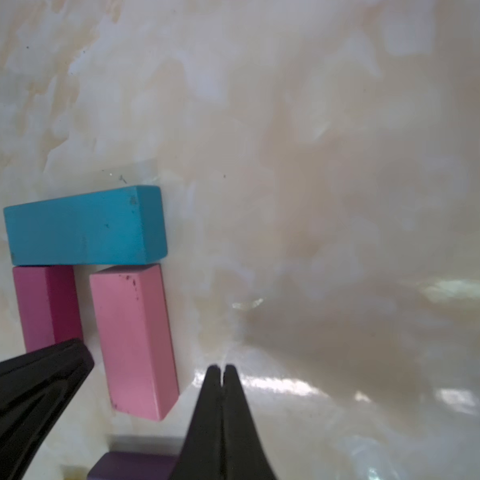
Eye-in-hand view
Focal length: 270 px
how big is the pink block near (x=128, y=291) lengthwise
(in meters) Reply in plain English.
The estimated length of the pink block near (x=128, y=291) is 0.060 m.
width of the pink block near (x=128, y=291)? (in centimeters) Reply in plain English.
Measured across, the pink block near (x=128, y=291) comes to 3.0 cm.
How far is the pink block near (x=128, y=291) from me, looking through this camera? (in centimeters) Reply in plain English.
The distance from the camera to the pink block near (x=128, y=291) is 10.9 cm.
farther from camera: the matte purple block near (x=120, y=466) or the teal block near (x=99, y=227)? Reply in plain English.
For the matte purple block near (x=120, y=466) versus the teal block near (x=99, y=227), the deeper object is the matte purple block.
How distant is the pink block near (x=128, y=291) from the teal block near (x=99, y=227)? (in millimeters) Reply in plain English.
The segment joining the teal block near (x=99, y=227) and the pink block near (x=128, y=291) has a length of 28 mm.
